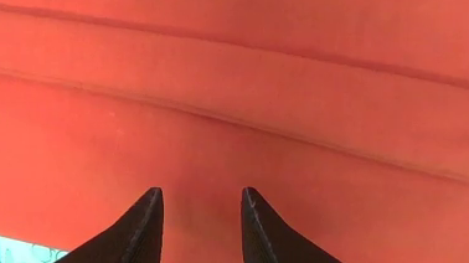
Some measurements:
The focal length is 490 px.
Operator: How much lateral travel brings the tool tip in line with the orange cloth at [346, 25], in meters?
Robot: right by 0.045 meters
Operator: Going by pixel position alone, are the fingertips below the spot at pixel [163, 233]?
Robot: no
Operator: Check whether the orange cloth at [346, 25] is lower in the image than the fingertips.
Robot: no
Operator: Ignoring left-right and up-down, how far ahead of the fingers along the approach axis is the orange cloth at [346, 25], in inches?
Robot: approximately 1.6 inches
